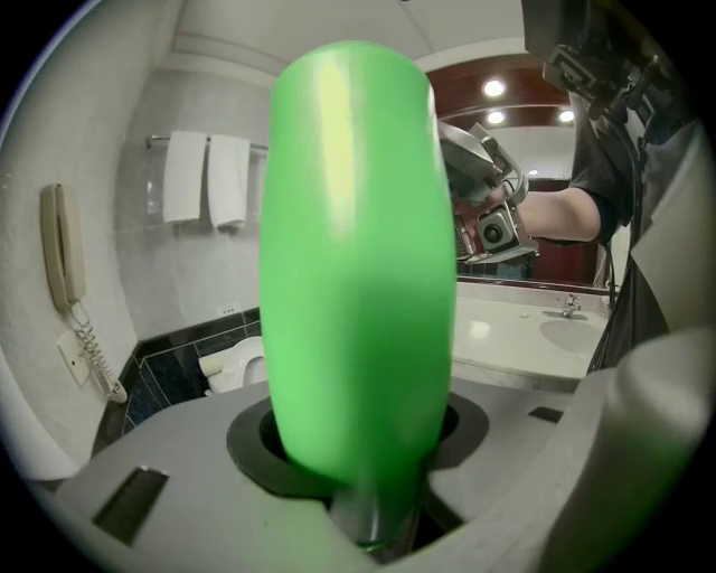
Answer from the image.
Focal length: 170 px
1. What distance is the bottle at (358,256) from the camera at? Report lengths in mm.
43 mm from the camera.
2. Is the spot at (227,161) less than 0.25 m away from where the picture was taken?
No.
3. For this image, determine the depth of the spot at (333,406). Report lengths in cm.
Its depth is about 4.4 cm.
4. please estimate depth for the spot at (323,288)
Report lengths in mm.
About 44 mm.
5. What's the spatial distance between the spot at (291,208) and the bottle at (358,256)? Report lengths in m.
approx 0.025 m
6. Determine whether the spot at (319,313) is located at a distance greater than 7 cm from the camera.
No.
